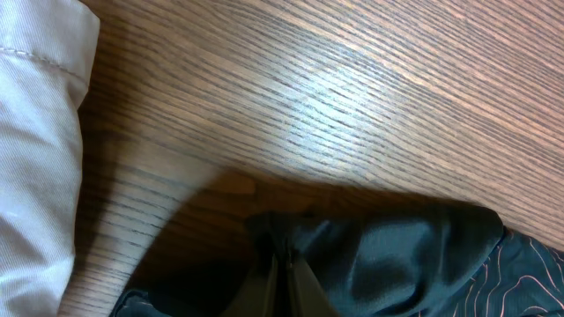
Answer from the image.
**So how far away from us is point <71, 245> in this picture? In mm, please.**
Its depth is about 121 mm.

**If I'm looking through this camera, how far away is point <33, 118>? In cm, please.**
Estimated at 9.4 cm.

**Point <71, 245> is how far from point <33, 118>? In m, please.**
Around 0.057 m, point to point.

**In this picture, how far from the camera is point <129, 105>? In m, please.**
That's 0.148 m.

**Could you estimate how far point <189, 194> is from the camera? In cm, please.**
Estimated at 16.4 cm.

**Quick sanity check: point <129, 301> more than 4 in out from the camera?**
Yes

